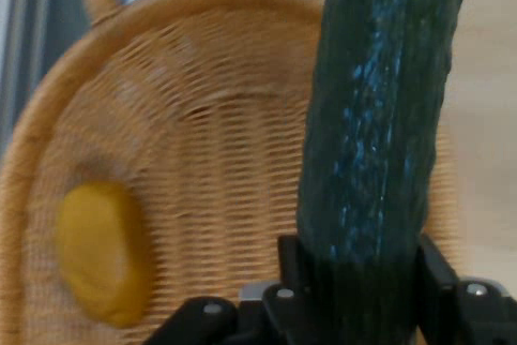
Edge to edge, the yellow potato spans 6 cm.
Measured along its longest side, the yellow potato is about 9 cm.
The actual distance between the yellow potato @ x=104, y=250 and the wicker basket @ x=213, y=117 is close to 11 cm.
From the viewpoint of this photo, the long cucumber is 15 cm away.
